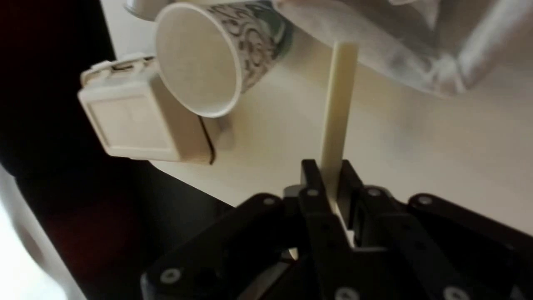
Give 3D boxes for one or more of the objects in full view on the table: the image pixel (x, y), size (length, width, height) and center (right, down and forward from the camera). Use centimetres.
1. white cup: [207, 57], [8.6, 8.5, 11.7], [-2.5, -9.4, 28.0] cm

